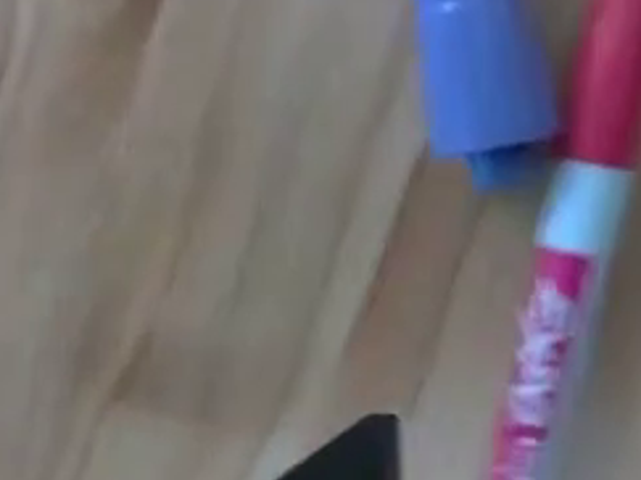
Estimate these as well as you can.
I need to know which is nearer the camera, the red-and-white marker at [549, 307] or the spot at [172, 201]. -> The red-and-white marker at [549, 307]
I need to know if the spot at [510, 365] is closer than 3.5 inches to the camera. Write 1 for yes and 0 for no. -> 0
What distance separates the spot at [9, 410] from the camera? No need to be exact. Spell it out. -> Six inches
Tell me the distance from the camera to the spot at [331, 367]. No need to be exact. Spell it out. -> Six inches
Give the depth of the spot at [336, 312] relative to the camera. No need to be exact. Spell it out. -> Five inches
